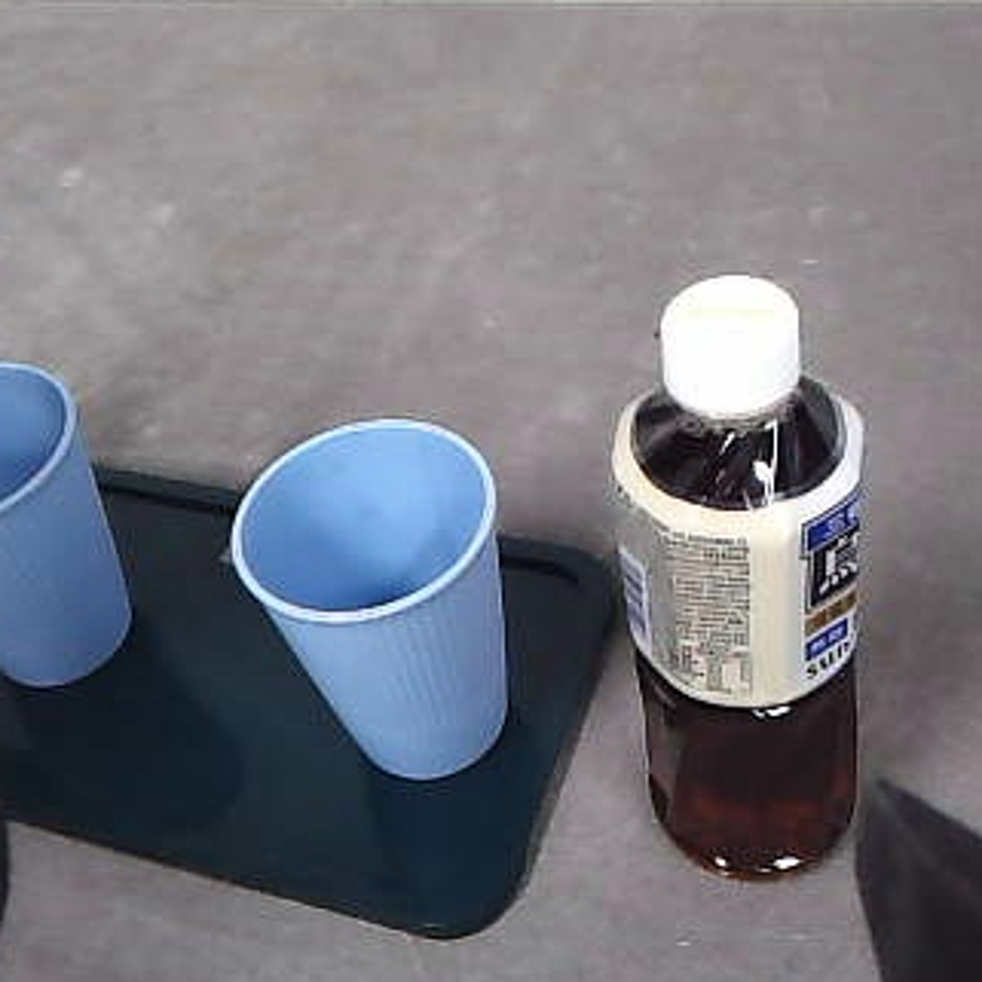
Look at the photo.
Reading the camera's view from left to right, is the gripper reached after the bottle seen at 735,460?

no

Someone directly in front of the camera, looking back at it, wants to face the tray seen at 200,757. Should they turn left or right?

right

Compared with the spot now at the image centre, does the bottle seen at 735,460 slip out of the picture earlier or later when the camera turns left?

earlier

